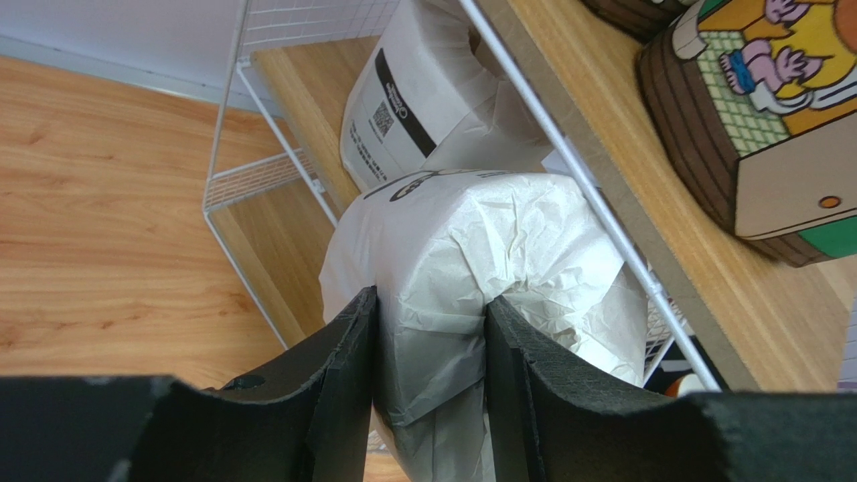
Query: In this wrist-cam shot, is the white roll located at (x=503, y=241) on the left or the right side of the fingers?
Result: Right.
